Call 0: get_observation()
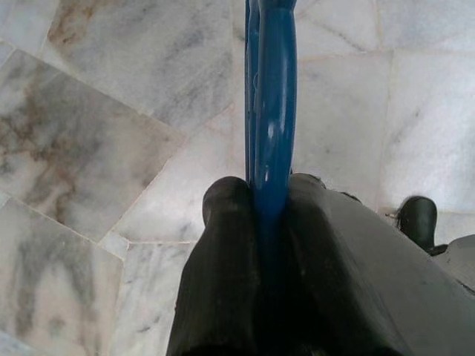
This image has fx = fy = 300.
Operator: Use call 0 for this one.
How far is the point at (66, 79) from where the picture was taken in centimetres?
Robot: Roughly 65.1 cm.
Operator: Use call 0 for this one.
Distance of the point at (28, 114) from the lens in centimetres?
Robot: Roughly 66.8 cm.
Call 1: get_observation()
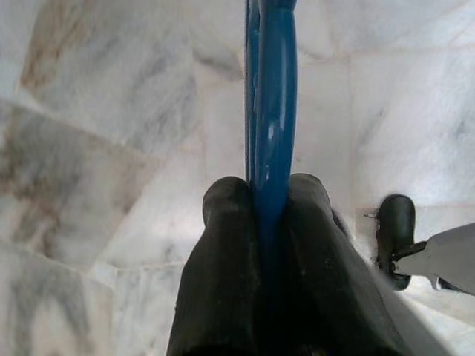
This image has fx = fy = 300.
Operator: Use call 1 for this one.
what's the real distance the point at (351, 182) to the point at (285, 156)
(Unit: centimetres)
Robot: Roughly 57.1 cm.
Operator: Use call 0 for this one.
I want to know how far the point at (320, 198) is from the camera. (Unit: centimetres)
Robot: Roughly 7.9 cm.
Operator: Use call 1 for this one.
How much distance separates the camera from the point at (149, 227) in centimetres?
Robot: Roughly 65.2 cm.
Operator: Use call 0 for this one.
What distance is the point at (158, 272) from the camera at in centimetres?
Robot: Roughly 65.3 cm.
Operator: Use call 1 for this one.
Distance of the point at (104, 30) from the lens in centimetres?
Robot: Roughly 63.7 cm.
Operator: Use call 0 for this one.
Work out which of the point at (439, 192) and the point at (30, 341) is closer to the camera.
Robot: The point at (439, 192).
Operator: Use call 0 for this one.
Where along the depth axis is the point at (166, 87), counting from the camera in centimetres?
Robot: Roughly 62.7 cm.
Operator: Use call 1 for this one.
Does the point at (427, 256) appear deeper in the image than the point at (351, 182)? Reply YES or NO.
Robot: NO.
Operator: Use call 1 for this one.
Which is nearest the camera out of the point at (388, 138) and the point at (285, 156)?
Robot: The point at (285, 156).
